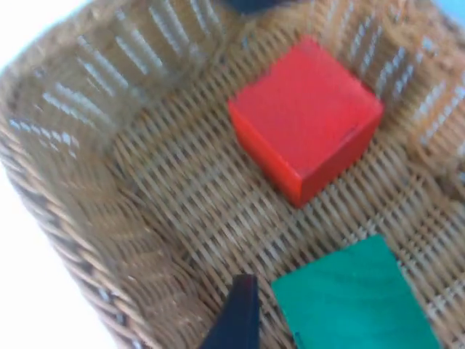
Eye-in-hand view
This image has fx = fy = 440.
> When adding a border on one side to centre the green cube at column 356, row 298, which side gets the border, left or right?
right
> In the picture, is moving to the basket at column 87, row 182 from the centre a move towards or away from the left edge?
towards
